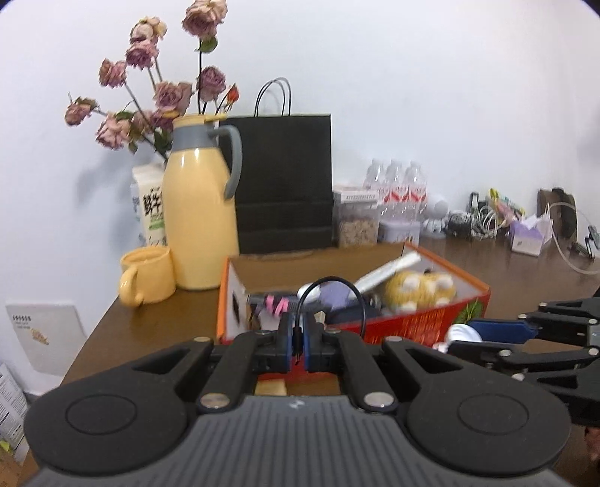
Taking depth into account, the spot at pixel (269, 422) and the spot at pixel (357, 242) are 63.4 centimetres apart.
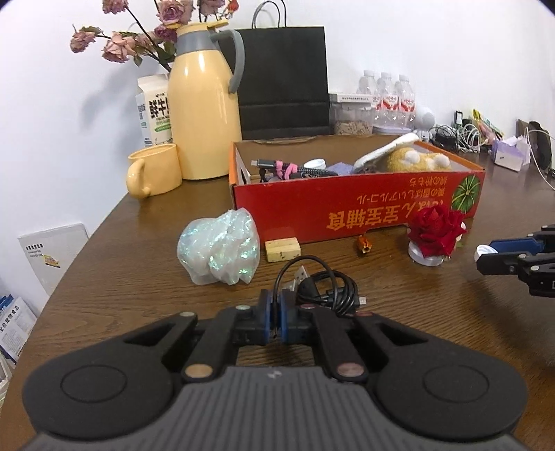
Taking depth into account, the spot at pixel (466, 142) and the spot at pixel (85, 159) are 125.9 centimetres apart.
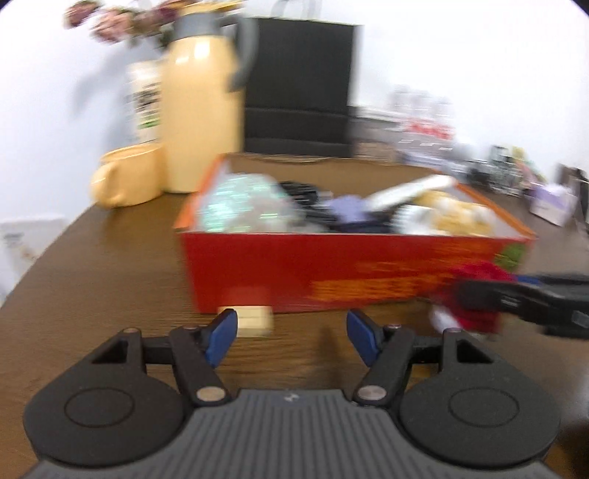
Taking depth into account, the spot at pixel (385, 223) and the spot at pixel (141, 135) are 43.4 centimetres apart.
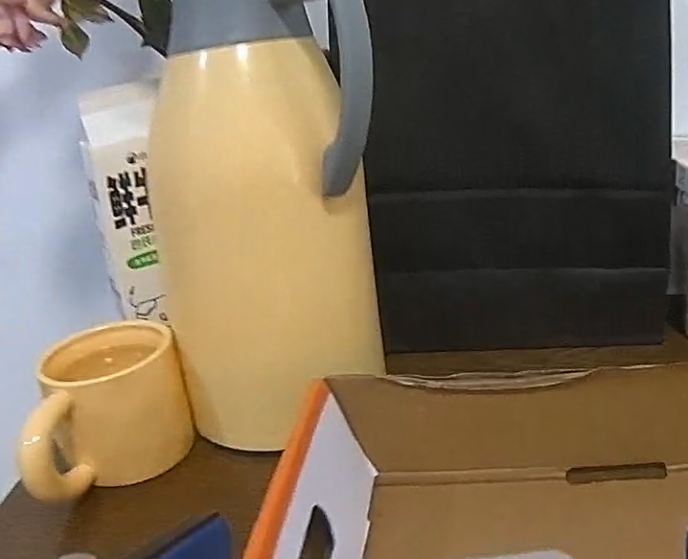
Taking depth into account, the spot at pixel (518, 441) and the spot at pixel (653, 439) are 7.7 centimetres apart.
